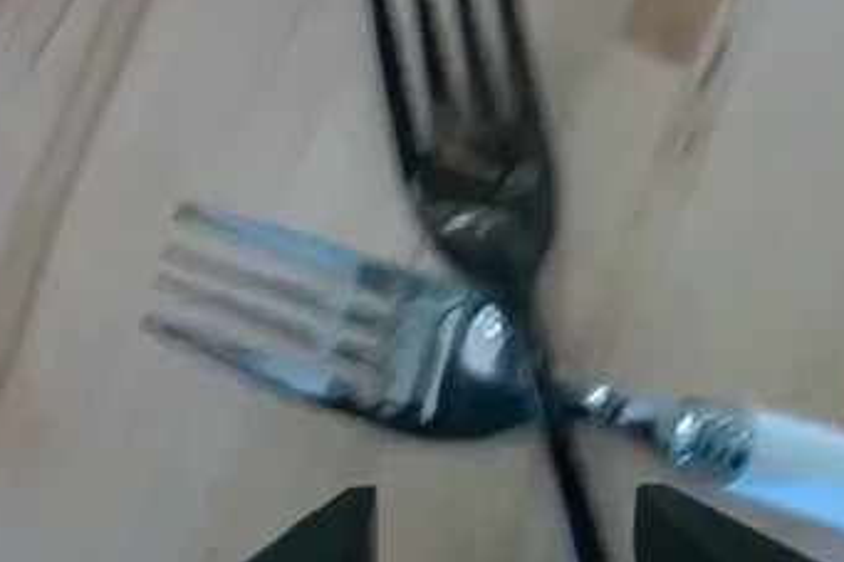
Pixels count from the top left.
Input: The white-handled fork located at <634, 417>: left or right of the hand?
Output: Right!
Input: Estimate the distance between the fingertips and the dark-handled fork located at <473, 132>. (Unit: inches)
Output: About 2.5 in straight-line.
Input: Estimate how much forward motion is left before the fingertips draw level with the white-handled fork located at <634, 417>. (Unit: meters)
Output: About 0.022 m along the axis.
